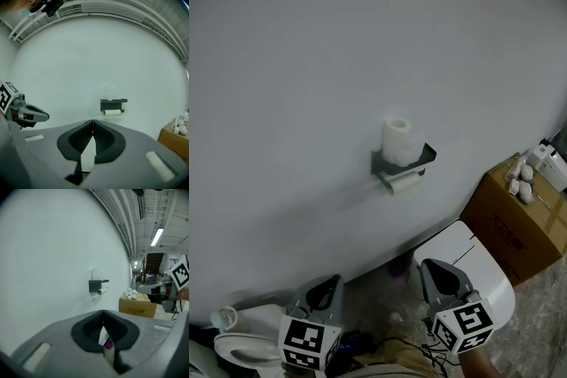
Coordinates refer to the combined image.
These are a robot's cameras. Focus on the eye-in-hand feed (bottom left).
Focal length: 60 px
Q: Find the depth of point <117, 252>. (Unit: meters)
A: That's 0.995 m.
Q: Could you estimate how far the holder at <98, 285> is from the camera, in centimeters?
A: Maybe 48.1 cm.
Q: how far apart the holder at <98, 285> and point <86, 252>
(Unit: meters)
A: They're about 0.283 m apart.
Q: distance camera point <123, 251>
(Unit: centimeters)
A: 159.7 cm, roughly.
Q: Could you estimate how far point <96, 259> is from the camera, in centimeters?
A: The depth is 47.3 cm.
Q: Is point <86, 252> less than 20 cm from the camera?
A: no
